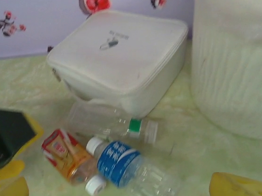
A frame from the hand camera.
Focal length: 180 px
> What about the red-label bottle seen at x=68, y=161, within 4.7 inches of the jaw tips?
Nope.
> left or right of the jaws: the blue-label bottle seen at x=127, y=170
Right.
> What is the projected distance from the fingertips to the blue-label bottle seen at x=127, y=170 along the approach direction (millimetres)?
Around 136 millimetres.
